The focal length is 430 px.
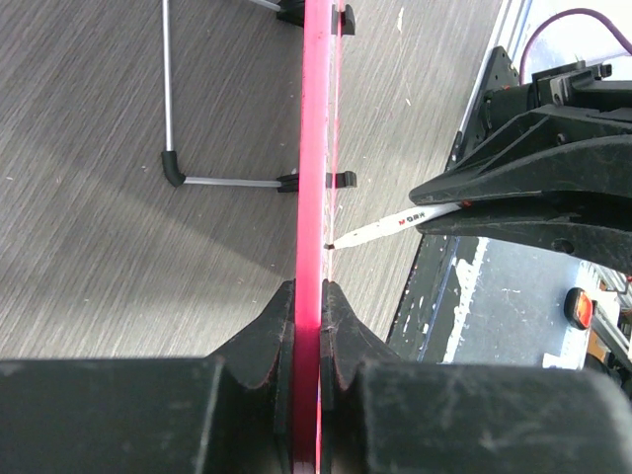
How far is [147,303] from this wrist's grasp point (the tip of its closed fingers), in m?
0.191

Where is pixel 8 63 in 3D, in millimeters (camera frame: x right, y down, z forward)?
(-178, -100, 243)

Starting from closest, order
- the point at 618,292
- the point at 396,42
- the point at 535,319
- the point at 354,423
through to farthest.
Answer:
the point at 354,423
the point at 396,42
the point at 535,319
the point at 618,292

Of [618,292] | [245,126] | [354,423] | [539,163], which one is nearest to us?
[354,423]

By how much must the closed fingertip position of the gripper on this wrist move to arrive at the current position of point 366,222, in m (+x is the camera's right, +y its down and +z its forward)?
(0.056, -0.033, 0.291)

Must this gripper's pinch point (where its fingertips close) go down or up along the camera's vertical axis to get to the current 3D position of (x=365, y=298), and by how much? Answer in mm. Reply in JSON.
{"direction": "down", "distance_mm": 45}

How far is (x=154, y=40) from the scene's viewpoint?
0.297 metres

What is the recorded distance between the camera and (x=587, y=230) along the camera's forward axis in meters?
0.181

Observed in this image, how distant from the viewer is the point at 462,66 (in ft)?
1.808

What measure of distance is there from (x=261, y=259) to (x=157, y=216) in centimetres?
9.4

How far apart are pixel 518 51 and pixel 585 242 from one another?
1.900 feet

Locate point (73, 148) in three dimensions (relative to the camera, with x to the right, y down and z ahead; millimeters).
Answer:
(-153, -56, 266)

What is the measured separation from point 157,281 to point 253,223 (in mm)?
90

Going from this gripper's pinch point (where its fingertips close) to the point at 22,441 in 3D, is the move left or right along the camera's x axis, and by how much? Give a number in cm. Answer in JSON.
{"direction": "left", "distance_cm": 1.8}

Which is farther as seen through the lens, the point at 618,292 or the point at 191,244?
the point at 618,292

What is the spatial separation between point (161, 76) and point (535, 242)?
0.263 meters

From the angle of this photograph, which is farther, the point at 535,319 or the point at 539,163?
the point at 535,319

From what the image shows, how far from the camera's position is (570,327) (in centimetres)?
79.8

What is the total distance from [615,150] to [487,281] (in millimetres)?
471

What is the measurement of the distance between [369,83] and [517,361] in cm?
49.3

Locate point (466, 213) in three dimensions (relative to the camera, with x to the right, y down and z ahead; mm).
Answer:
(81, -13, 231)

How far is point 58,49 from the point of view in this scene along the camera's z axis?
0.851 feet

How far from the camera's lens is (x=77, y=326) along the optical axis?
0.886 ft

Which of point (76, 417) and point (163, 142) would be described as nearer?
point (76, 417)

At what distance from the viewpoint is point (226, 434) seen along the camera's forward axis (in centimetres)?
4.5

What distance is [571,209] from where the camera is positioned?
196 mm

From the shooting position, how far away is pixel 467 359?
56.8cm
